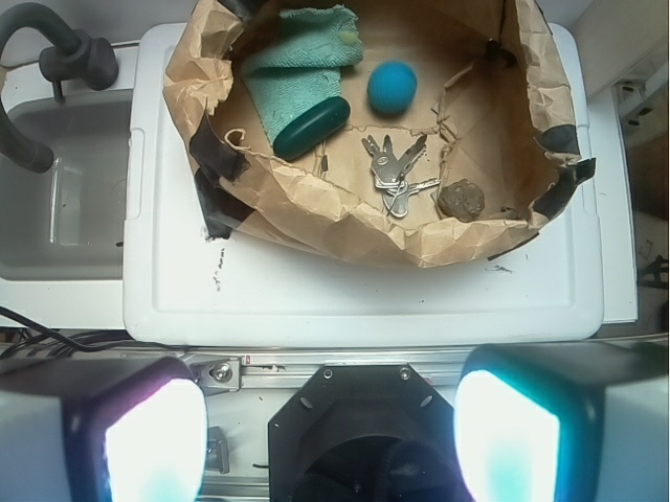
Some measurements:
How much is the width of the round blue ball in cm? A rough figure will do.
4 cm
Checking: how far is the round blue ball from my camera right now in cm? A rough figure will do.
26 cm
